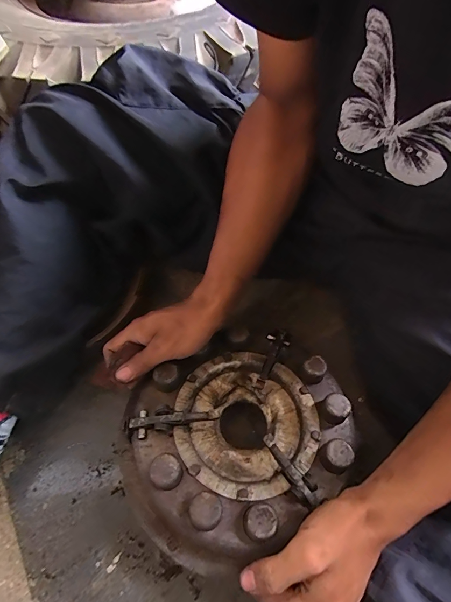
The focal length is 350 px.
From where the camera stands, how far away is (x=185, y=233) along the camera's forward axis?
0.446 metres

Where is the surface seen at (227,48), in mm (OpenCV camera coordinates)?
(2, -333, 465)

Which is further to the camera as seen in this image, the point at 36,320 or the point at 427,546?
the point at 36,320

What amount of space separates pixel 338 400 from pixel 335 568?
0.490 feet

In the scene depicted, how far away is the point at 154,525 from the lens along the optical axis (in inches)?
13.25

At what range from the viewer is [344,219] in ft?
1.279

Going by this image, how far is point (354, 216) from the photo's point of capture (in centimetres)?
38.0

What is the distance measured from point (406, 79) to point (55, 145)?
14.03 inches

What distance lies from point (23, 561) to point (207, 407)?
26.1 centimetres

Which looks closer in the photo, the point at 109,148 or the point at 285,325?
the point at 109,148

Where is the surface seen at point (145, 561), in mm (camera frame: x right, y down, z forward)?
(-86, 280, 378)

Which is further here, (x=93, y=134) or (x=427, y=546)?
(x=93, y=134)

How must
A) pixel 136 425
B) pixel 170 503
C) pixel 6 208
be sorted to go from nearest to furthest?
pixel 170 503 < pixel 136 425 < pixel 6 208

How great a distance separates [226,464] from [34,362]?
23.7 cm

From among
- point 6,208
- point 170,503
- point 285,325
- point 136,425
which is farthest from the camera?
point 285,325

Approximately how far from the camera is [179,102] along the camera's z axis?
418 mm

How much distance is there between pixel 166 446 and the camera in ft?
1.139

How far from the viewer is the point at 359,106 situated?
10.49 inches

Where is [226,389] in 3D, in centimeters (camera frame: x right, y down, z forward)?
(0.2, 10.2, 40.7)

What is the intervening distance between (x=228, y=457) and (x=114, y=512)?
15.9cm

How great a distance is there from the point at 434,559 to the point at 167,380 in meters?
0.290

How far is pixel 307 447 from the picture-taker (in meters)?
0.355

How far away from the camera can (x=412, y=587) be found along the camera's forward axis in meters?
0.296
